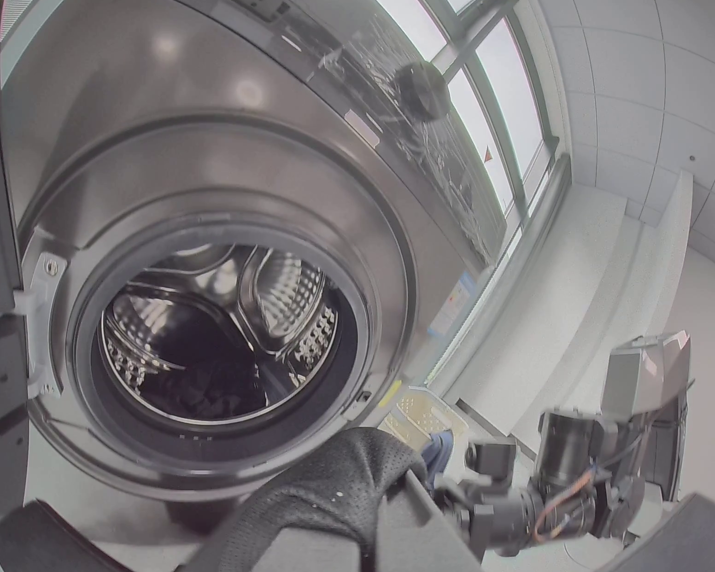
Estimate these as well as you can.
- which one is more distant pixel (506, 285) or pixel (191, 446)
A. pixel (506, 285)
B. pixel (191, 446)
- A
- which one is more distant pixel (461, 381) or pixel (440, 254)
A. pixel (440, 254)
B. pixel (461, 381)
- B
- which one is more distant pixel (181, 163) or pixel (195, 356)
A. pixel (195, 356)
B. pixel (181, 163)
- A
- Guess how far pixel (544, 131) is from the lens.
A. 99 centimeters
B. 314 centimeters
C. 557 centimeters
D. 176 centimeters
- D
- Could you work out the distance between pixel (544, 131) and pixel (181, 163)?
A. 162 centimeters
B. 294 centimeters
- B
